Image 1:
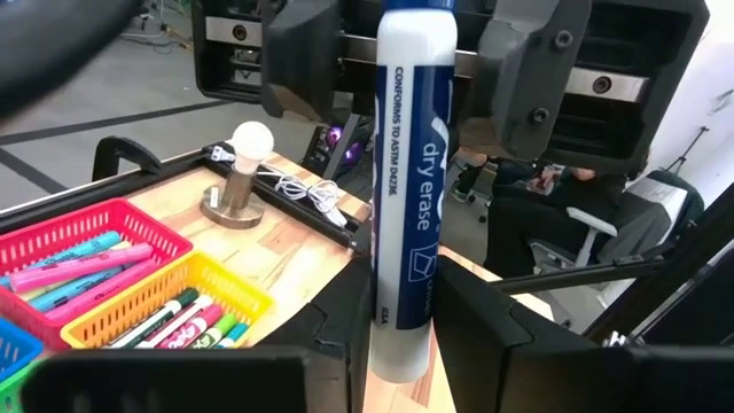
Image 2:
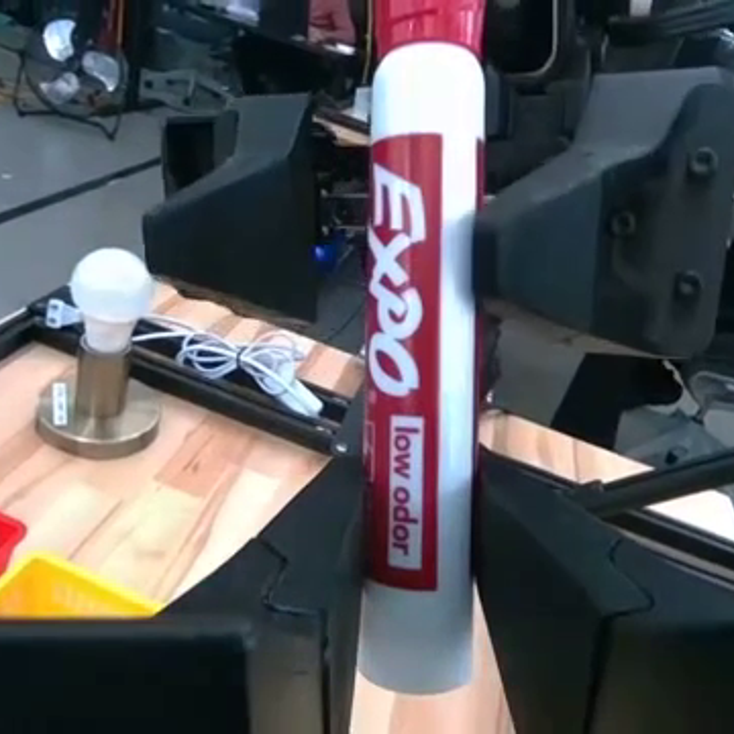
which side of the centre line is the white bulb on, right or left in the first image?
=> left
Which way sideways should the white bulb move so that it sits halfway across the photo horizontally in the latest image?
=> right
